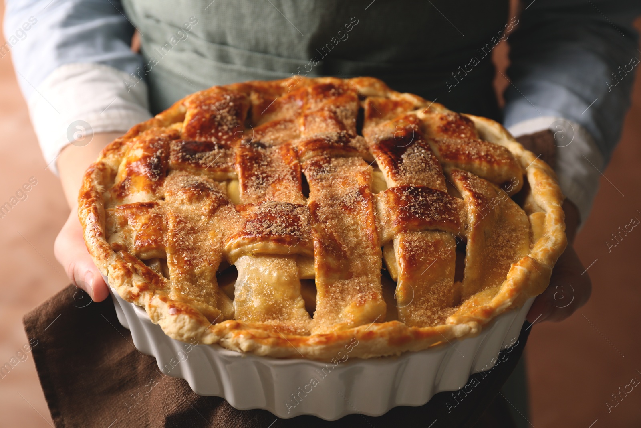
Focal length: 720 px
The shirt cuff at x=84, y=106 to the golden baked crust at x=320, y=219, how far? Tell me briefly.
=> Approximately 232 mm.
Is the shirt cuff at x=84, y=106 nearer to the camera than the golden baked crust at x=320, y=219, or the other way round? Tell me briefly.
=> Should be the golden baked crust.
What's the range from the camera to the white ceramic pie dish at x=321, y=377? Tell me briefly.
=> Estimated at 380 mm.
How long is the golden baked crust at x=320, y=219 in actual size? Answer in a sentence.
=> It's 280 mm long.
